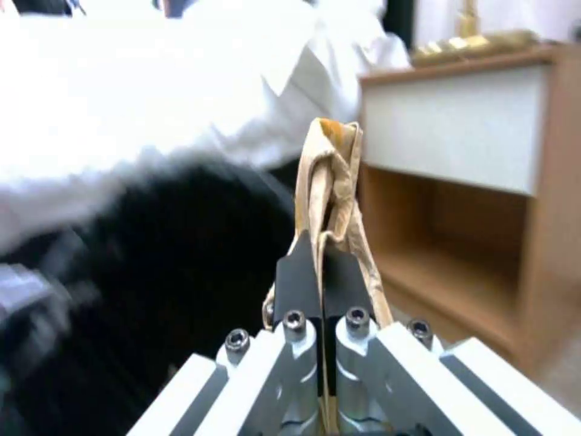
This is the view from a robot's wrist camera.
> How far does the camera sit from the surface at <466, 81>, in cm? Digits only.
50.5
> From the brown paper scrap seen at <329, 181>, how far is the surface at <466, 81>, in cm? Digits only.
49.8
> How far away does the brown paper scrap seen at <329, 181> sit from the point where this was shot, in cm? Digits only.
12.9
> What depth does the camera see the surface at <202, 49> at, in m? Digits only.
0.572
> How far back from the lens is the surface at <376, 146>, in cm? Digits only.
71.2
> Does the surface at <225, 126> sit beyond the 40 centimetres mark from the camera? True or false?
True
